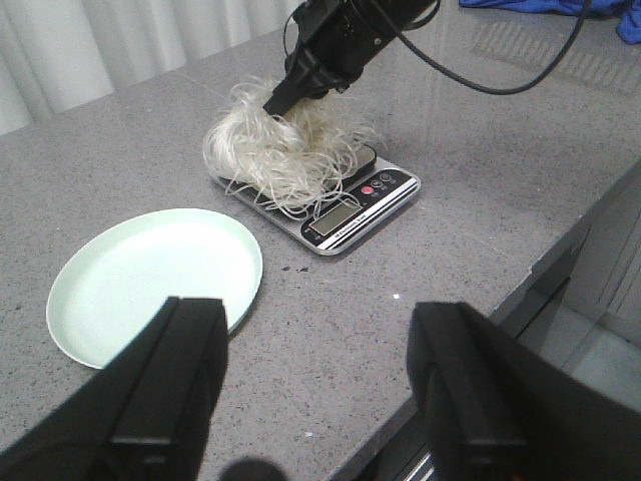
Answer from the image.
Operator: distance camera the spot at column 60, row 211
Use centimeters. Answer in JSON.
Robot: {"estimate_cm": 54.5}
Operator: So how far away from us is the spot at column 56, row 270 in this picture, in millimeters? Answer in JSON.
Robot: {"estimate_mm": 476}
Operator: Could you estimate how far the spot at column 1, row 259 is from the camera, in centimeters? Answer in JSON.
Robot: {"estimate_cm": 49.4}
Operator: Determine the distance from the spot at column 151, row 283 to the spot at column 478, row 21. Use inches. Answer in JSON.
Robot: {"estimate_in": 28.9}
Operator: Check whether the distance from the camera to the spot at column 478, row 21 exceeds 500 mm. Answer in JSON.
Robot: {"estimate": true}
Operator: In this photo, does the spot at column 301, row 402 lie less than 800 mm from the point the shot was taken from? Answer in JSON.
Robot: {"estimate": true}
